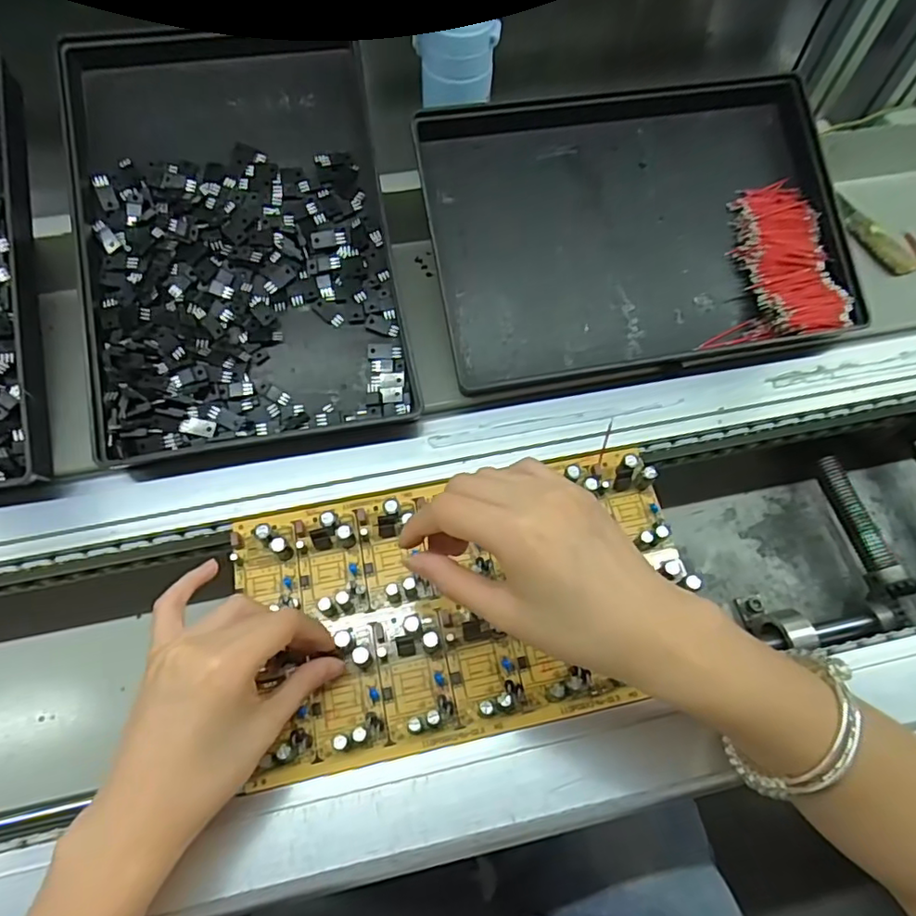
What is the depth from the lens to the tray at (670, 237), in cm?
40.9
